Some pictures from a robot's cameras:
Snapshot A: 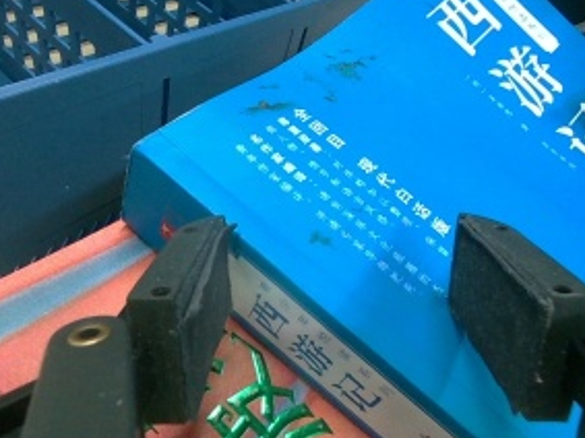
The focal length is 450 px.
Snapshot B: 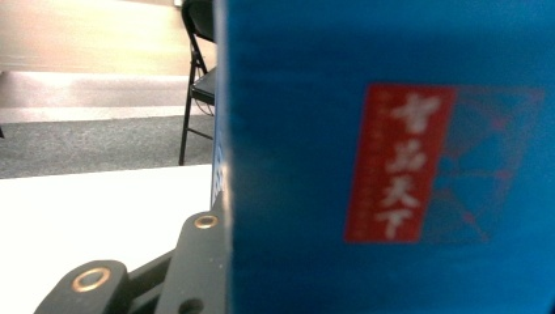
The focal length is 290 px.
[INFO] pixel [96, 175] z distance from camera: 411 millimetres.
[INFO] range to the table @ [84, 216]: 360 millimetres.
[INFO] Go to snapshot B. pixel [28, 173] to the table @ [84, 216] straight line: 1146 millimetres.
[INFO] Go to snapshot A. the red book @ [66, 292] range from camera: 110 millimetres.
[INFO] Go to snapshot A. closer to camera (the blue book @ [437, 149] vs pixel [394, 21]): The blue book @ [437, 149].
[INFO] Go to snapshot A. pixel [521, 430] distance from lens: 85 millimetres.
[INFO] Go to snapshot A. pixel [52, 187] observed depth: 148 millimetres.
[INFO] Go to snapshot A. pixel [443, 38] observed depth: 167 millimetres.
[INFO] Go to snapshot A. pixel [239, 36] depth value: 173 millimetres.
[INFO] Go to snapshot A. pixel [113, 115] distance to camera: 148 millimetres.
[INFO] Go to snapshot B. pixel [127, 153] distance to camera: 1384 millimetres.
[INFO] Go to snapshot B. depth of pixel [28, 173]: 1180 millimetres.
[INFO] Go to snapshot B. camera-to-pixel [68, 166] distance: 1258 millimetres.
